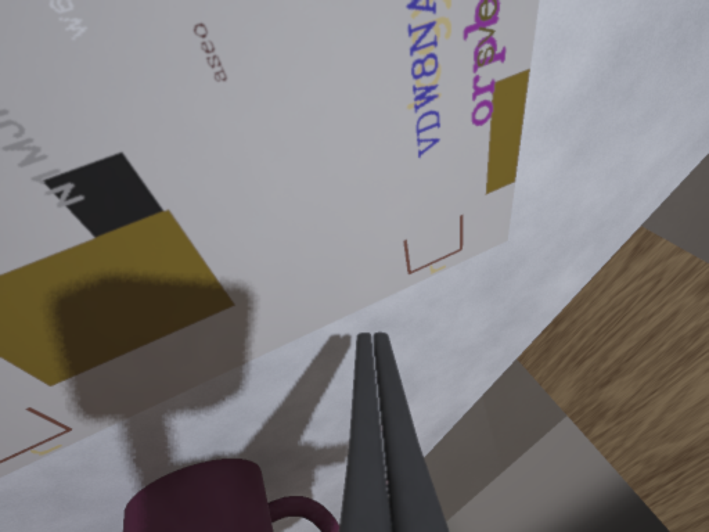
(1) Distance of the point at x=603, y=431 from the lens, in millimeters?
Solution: 1090 millimeters
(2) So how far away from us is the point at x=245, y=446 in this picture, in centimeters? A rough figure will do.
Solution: 18 centimeters
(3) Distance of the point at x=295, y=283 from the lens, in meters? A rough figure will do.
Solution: 0.13 meters
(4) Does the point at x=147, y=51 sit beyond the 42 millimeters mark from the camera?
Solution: yes
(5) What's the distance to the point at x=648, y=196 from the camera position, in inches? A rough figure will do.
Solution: 7 inches
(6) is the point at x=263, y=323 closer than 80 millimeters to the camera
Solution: no
